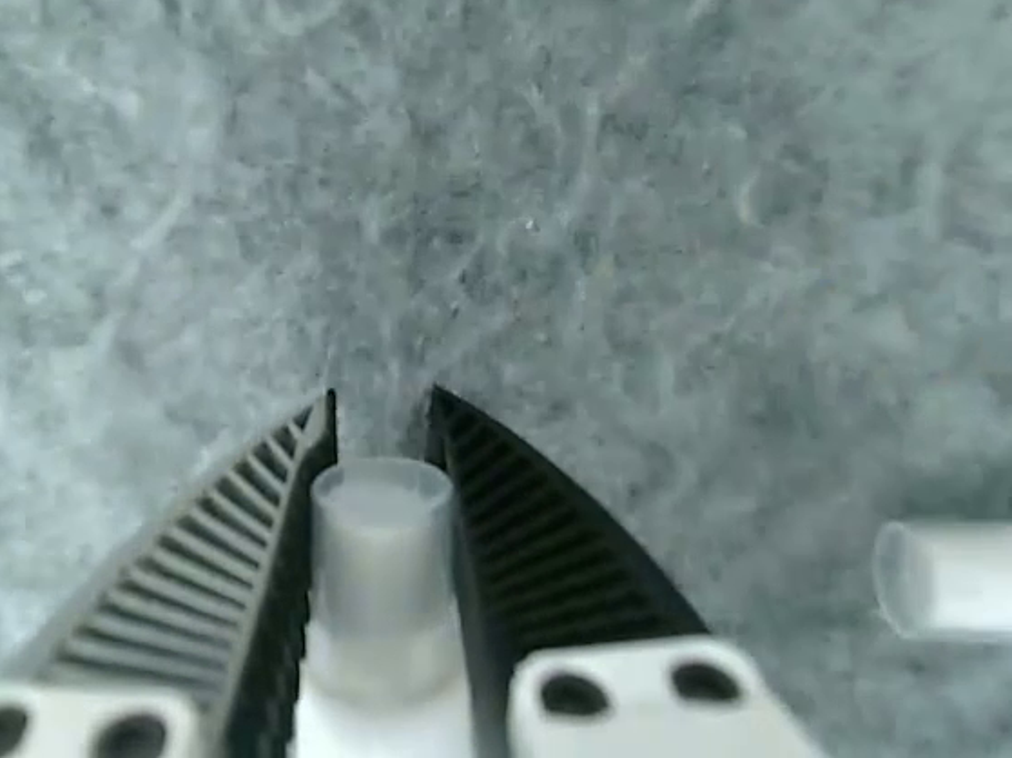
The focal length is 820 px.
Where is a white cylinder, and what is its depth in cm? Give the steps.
Pixel: (940, 581)
Endpoints: (941, 523), (941, 641)
Span in pixels = 641 − 523 = 118 px
Real span ≈ 1.8 cm
Distance = focal length × real span / span in pixels = 820 × 1.8 / 118 = 12.5 cm
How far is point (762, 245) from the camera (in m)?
0.12
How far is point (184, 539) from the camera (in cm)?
9.8
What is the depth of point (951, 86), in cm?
11.7
